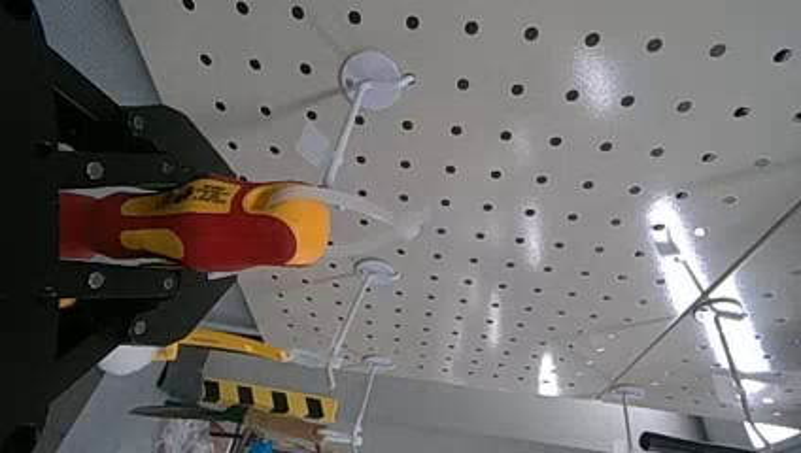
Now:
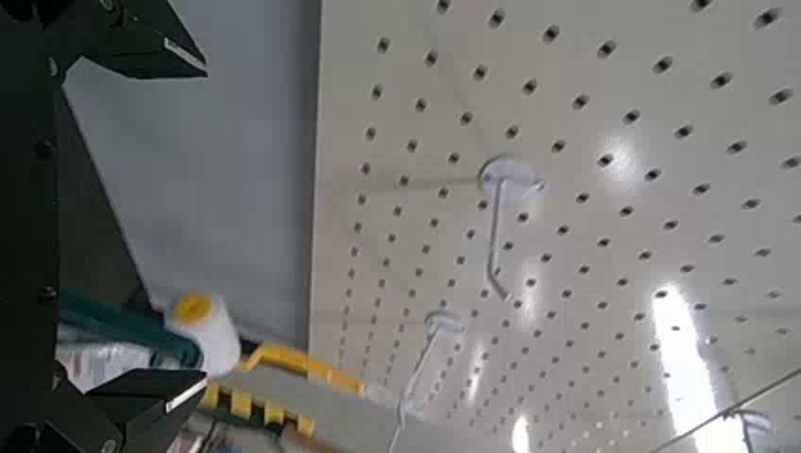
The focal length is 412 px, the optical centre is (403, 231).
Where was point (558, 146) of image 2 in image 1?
[412, 22]
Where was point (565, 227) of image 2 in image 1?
[459, 125]
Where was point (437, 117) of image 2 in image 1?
[266, 21]
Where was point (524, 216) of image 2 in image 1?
[408, 122]
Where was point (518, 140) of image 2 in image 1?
[364, 27]
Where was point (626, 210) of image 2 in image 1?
[517, 88]
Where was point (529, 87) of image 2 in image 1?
out of view
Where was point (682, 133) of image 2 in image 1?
out of view
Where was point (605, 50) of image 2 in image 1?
out of view
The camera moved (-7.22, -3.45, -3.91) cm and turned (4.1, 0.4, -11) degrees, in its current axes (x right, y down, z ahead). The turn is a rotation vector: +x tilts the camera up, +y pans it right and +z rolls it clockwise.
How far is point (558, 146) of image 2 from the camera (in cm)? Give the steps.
Same point in image 1: (412, 22)
Lens distortion: small
Corrected for the turn = (412, 22) rotated by (-4.1, -0.4, 11) degrees = (445, 63)
Shift in x = 445 - 558 = -113 px
Pixels from centre = 445 - 403 = 42 px
Depth = (focal length · move right - pixels from centre · move ahead) / shift = (412 · (-7.22) - 42 · (-3.91)) / (-113) = (-2974.64 - (-164.22)) / (-113) = -2810.42 / (-113) = 24.9 cm
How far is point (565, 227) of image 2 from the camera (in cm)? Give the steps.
Same point in image 1: (459, 125)
Lens distortion: small
Corrected for the turn = (459, 125) rotated by (-4.1, -0.4, 11) degrees = (471, 168)
Shift in x = 471 - 565 = -94 px
Pixels from centre = 471 - 403 = 68 px
Depth = (focal length · move right - pixels from centre · move ahead) / shift = (412 · (-7.22) - 68 · (-3.91)) / (-94) = (-2974.64 - (-265.88)) / (-94) = -2708.76 / (-94) = 28.8 cm
